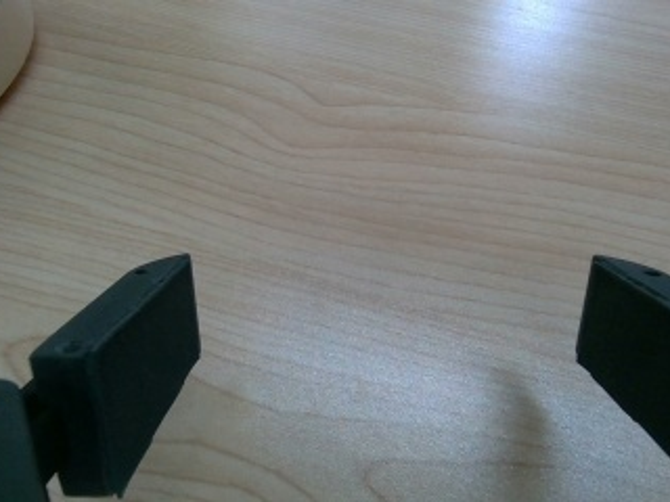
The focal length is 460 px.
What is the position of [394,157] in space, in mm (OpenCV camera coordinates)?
(21, -33, 160)

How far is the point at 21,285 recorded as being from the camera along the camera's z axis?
13.5 cm

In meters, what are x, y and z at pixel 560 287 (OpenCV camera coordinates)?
(0.066, 0.011, 0.130)

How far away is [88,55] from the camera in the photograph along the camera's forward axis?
0.196 metres

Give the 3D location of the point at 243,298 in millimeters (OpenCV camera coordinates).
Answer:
(-26, 13, 131)

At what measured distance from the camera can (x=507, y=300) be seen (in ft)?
0.421

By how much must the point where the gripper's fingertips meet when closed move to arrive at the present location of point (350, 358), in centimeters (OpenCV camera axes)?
(-0.8, 2.2, 0.8)

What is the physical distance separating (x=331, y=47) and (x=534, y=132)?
0.093 m

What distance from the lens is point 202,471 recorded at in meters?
0.107

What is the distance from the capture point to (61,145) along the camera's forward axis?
16.7 centimetres

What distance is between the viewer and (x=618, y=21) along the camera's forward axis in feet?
0.665

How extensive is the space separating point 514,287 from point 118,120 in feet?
0.502

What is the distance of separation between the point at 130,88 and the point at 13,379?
11.7 cm

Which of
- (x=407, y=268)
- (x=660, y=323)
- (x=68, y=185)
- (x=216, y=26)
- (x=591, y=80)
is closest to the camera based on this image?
(x=660, y=323)

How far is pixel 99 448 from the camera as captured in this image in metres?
0.064

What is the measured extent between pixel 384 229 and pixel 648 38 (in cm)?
15.9

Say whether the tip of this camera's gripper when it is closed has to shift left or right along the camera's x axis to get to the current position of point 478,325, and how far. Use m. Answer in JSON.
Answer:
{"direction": "right", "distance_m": 0.028}

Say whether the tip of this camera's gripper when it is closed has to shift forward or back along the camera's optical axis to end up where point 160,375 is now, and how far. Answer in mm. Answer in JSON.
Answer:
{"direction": "back", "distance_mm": 34}

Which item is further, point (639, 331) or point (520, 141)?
point (520, 141)

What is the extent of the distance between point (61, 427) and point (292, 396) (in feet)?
0.197

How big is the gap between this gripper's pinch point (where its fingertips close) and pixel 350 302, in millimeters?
20

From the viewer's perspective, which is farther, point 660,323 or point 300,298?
point 300,298

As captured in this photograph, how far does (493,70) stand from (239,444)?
0.168 metres

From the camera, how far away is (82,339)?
6.4cm

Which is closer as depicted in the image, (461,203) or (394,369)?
(394,369)

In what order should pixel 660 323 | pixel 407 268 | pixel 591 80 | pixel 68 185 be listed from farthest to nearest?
pixel 591 80 > pixel 68 185 > pixel 407 268 > pixel 660 323

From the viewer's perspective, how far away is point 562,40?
19.5 cm
